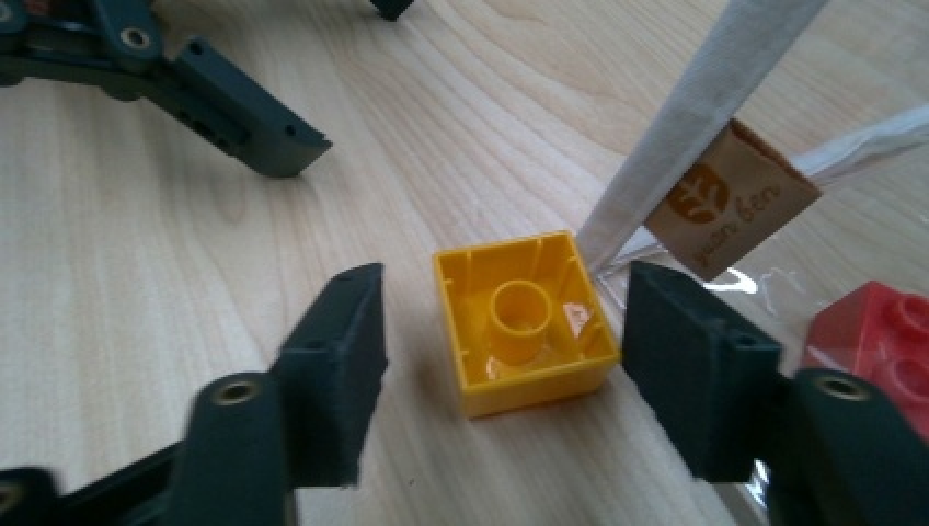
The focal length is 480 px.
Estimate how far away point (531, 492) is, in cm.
10.0
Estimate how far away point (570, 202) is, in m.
0.141
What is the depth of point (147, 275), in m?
0.126
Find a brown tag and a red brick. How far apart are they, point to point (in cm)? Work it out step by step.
Brown tag: pixel (730, 198), depth ≈ 8.3 cm
Red brick: pixel (877, 329), depth ≈ 9.8 cm
Offset across the image ≈ 4.7 cm
Depth offset = 9.8 - 8.3 = 1.5 cm
Distance = √(offset across the image² + depth offset²) = √(4.7² + 1.5²) = 4.9 cm
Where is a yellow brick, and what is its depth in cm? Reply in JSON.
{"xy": [522, 318], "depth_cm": 9.9}
